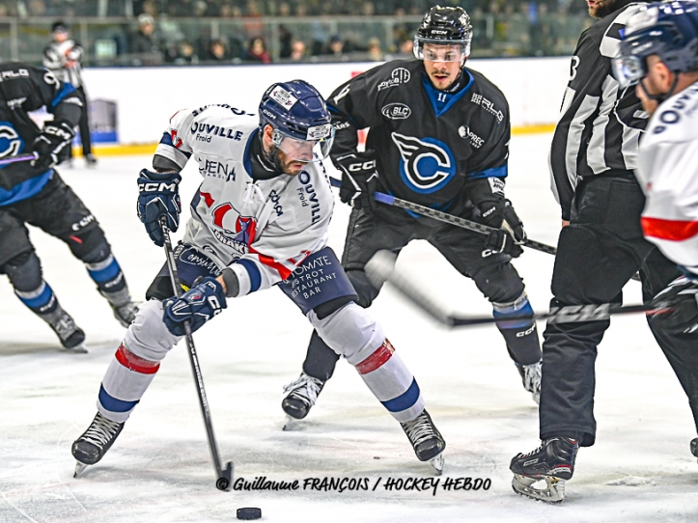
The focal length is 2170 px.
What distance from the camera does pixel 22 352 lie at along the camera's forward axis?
27.0ft

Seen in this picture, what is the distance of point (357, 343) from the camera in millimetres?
5469

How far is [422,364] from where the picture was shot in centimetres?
772

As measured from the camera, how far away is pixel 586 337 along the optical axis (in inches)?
200

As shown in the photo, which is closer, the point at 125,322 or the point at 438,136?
the point at 438,136

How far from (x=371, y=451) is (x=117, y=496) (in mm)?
945

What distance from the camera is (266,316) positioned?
9126mm

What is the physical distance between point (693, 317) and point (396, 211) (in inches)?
82.6

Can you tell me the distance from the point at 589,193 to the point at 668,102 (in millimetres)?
1214

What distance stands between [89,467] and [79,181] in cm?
1098

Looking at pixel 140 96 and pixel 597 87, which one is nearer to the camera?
pixel 597 87

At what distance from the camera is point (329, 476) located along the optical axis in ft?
18.1

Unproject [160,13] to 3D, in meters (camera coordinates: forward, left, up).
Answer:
(22.33, 1.93, 2.56)

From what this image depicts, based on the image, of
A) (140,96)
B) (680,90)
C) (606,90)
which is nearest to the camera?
(680,90)

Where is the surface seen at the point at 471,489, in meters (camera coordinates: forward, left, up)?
(5.32, -0.30, -0.56)

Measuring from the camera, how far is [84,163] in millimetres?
18520

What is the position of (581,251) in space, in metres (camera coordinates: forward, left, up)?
(5.06, -0.54, 0.02)

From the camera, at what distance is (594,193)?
5.10 meters

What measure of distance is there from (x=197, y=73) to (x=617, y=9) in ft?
48.1

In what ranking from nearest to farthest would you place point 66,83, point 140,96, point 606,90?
point 606,90 → point 66,83 → point 140,96

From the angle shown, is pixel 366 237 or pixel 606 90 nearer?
pixel 606 90

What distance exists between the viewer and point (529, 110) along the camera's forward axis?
22.1 metres

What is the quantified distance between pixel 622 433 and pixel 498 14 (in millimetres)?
17540
